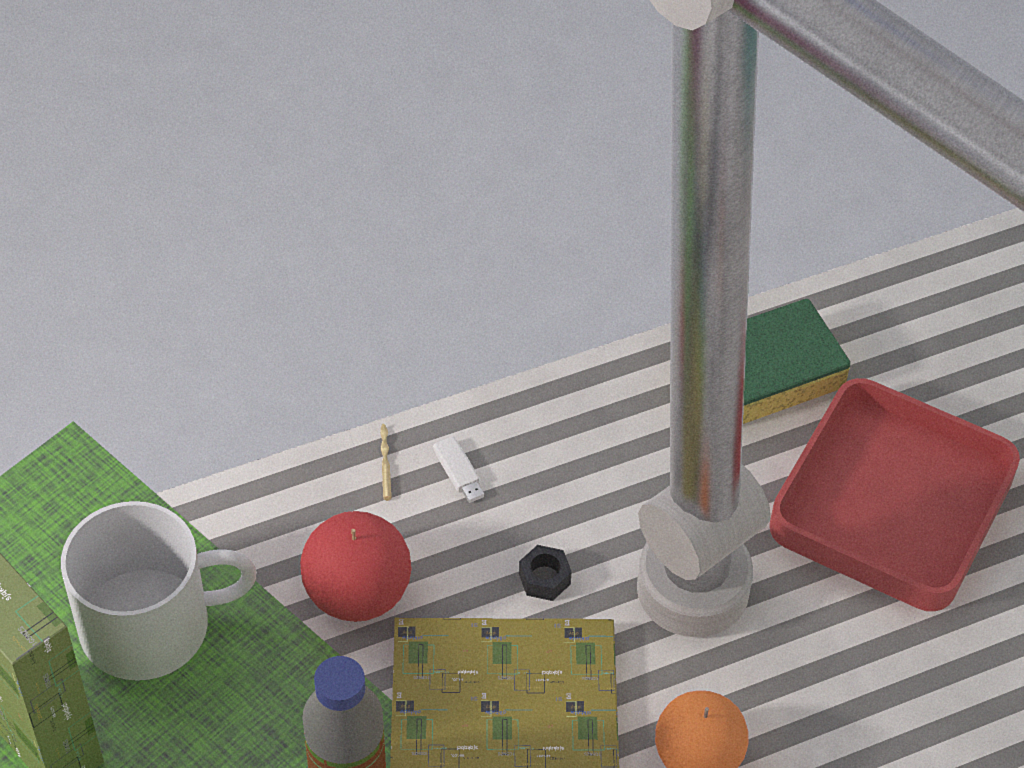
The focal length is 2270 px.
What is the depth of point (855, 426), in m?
1.654
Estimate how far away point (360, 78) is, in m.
3.149
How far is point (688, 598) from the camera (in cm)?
152.7
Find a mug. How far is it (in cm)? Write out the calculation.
Pixel: (138, 576)
Edges: (74, 528), (203, 638)
Size in pixels = sqrt((203 - 74)^2 + (638 - 528)^2) = 170 px
Physical size: about 11.5 cm
Distance = focal length * physical size / size in pixels = 2270 * 11.5 / 170 = 153.6 cm
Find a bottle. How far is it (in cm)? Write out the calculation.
Pixel: (343, 719)
Edges: (303, 715), (381, 710)
Size in pixels = sqrt((381 - 303)^2 + (715 - 710)^2) = 78 px
Physical size: about 4.7 cm
Distance = focal length * physical size / size in pixels = 2270 * 4.7 / 78 = 136.8 cm
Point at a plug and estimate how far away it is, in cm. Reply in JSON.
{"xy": [458, 468], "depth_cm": 161.9}
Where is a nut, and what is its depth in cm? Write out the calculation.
Pixel: (545, 560)
Edges: (519, 567), (570, 577)
Size in pixels = sqrt((570 - 519)^2 + (577 - 567)^2) = 52 px
Physical size: about 3.6 cm
Distance = focal length * physical size / size in pixels = 2270 * 3.6 / 52 = 157.2 cm
